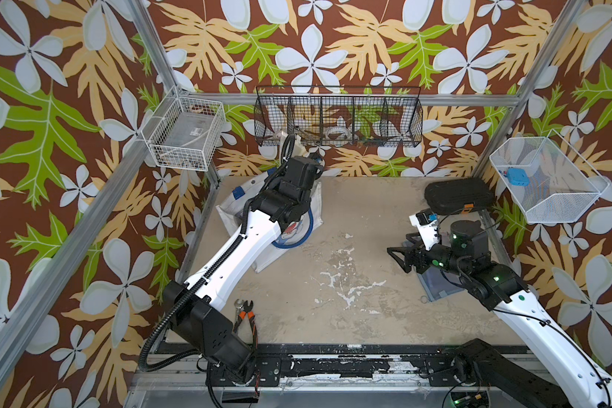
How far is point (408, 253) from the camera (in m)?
0.634
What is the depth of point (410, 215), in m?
0.655
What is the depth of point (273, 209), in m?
0.520
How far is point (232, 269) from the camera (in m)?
0.452
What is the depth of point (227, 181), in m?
1.248
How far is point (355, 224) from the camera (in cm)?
107.8
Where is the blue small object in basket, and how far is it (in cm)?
(516, 176), 87.3 cm
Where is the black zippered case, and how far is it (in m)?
(462, 201), 1.076 m
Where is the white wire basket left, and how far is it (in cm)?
(186, 130), 88.1 cm
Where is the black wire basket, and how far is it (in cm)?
(291, 115), 98.6 cm
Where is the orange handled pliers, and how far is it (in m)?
(247, 306), 0.872 m
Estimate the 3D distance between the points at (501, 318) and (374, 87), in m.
0.773
